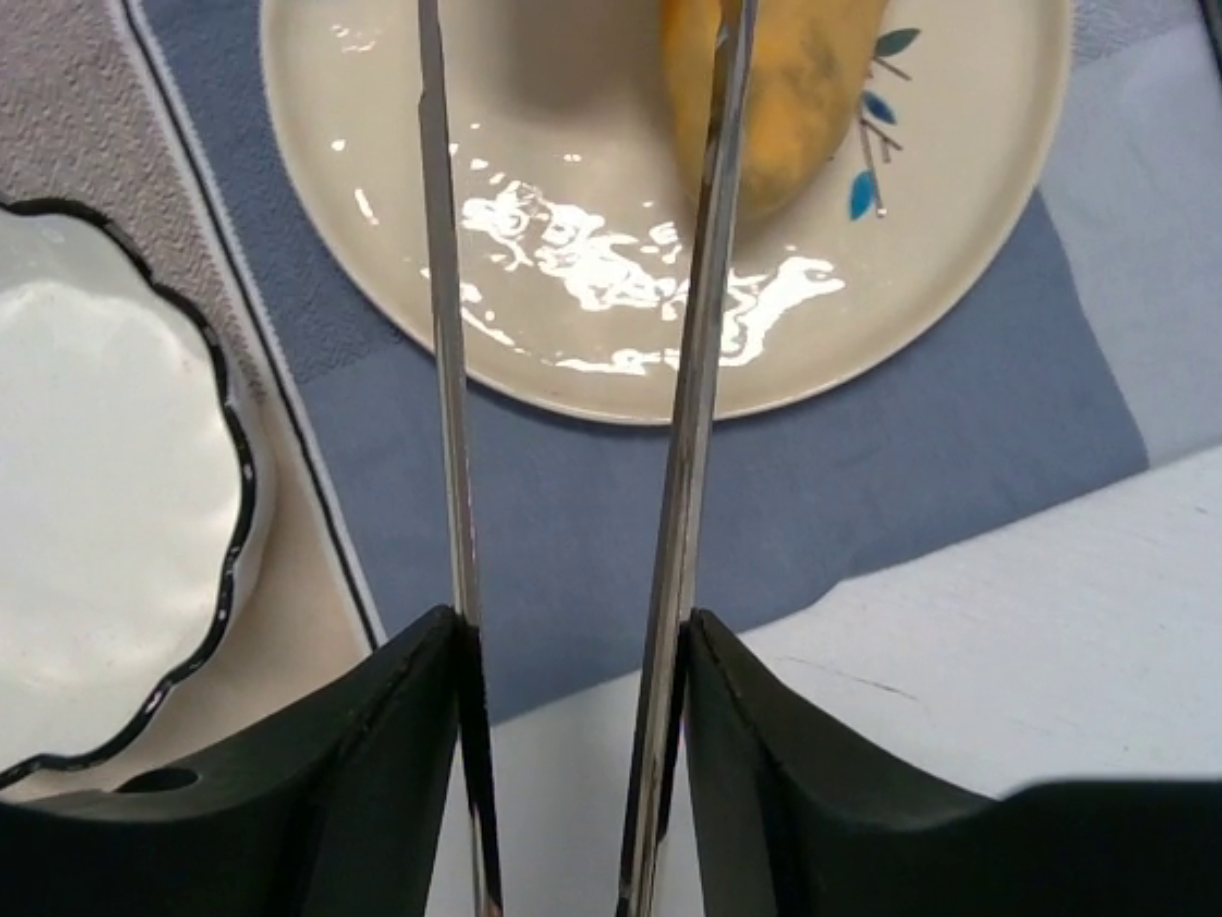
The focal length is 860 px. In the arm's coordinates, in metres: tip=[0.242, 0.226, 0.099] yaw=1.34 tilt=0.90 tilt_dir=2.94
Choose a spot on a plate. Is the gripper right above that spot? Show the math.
Plate: at (92, 488)
Where the gripper would land: (594, 600)
Error right in the picture: about -0.136 m
Error up in the picture: about 0.030 m
Picture right, in the arm's axes = (cos(yaw), sin(yaw)) = (cos(1.34), sin(1.34)) = (0.229, 0.973)
Picture up, in the arm's axes = (-sin(yaw), cos(yaw)) = (-0.973, 0.229)
Move = error right * picture right + error up * picture up = -0.136 * (0.229, 0.973) + 0.030 * (-0.973, 0.229) = (-0.060, -0.125) m
New position = tip + move = (0.242, 0.226) + (-0.060, -0.125) = (0.182, 0.101) m
Length of the move = sqrt((-0.060)^2 + (-0.125)^2) = 0.139 m
Lined up (within 0.02 m)? 0.139 >= 0.02, so no
